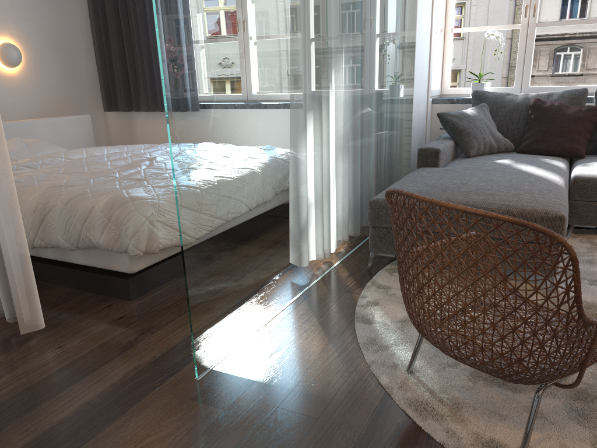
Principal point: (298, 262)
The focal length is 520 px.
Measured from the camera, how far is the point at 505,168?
129 inches

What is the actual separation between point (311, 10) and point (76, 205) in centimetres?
143

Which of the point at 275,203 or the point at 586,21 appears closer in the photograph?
the point at 275,203

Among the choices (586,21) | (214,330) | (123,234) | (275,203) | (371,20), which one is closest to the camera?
(214,330)

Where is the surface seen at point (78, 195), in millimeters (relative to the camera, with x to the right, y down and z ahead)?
(-1069, -330, 2512)

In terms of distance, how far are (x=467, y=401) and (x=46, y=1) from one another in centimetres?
502

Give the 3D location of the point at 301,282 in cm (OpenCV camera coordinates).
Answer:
(2, 10, 260)

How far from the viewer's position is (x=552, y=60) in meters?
52.2

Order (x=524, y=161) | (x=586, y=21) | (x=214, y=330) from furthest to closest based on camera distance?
(x=586, y=21)
(x=524, y=161)
(x=214, y=330)

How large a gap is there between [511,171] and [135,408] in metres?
2.57

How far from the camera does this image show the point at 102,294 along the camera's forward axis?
2.68 m

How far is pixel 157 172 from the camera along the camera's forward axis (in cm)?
288

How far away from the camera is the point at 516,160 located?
3.56 metres

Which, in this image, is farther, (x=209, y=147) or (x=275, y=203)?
(x=275, y=203)

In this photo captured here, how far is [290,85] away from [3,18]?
11.5ft

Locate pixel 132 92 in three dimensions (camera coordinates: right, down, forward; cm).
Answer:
(-161, -165, 500)

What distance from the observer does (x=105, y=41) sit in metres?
4.97

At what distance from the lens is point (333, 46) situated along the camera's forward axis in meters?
2.59

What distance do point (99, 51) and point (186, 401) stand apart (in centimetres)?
439

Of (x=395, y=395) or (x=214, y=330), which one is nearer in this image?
(x=395, y=395)

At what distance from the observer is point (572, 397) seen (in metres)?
1.72

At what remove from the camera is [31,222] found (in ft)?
8.46

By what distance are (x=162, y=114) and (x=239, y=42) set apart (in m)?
3.53
